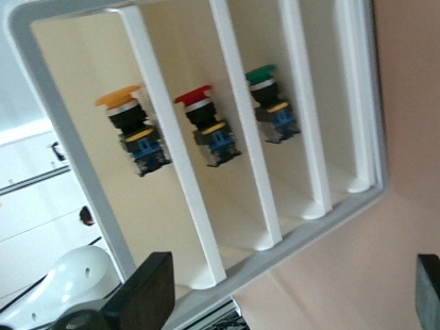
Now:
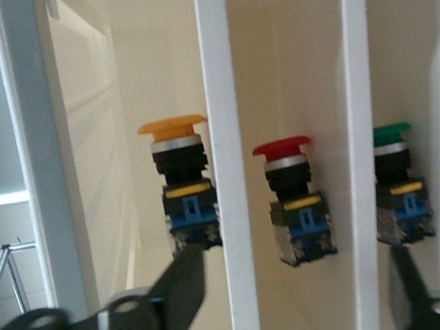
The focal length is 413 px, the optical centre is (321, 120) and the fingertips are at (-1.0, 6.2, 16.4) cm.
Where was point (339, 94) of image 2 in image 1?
[223, 61]
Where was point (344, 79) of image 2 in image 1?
[224, 54]
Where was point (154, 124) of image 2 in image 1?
[105, 97]
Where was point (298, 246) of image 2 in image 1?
[216, 155]
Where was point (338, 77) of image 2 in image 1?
[220, 51]
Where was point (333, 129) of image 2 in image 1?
[223, 78]
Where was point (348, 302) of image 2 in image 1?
[251, 180]
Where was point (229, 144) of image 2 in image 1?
[164, 106]
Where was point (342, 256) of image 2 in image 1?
[244, 155]
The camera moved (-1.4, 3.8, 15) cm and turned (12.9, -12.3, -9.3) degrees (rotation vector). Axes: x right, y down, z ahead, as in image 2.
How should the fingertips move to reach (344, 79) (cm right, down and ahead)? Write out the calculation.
In image 1: (224, 54)
Lens distortion: small
Corrected for the turn = (224, 54) rotated by (-12.9, 12.3, 9.3) degrees = (319, 141)
Disparity in y = 141 - 79 = 62 px
Pixels from centre = 141 - 120 = 21 px
Depth = (focal length * move down - pixels from centre * move ahead) / disparity = (413 * 3.8 - 21 * 15) / 62 = (1569.4 - 315) / 62 = 1254.4 / 62 = 20.2 cm
Right of the camera = (x - centre x) * depth / focal length = (344 - 321) * 20.2 / 413 = 1.1 cm
Down from the camera = (y - centre y) * depth / focal length = (79 - 120) * 20.2 / 413 = -2.0 cm
From the fingertips = (right, down, depth) - fingertips = (1.1, -2.0, 20.2) - (-1.0, 6.2, 16.4) = (2.1, -8.2, 3.8) cm
Between the fingers? no
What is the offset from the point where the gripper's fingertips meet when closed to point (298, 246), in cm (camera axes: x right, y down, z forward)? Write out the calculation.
In image 1: (216, 155)
Lens distortion: small
Corrected for the turn = (216, 155) rotated by (-12.9, 12.3, 9.3) degrees = (293, 239)
Disparity in y = 239 - 246 = -7 px, too small to triangulate
Depth: about 25.0 cm
Right of the camera = (x - centre x) * depth / focal length = (298 - 321) * 25.0 / 413 = -1.4 cm
Down from the camera = (y - centre y) * depth / focal length = (246 - 120) * 25.0 / 413 = 7.6 cm
From the fingertips = (right, down, depth) - fingertips = (-1.4, 7.6, 25.0) - (-1.0, 6.2, 16.4) = (-0.4, 1.4, 8.6) cm
Between the fingers? no
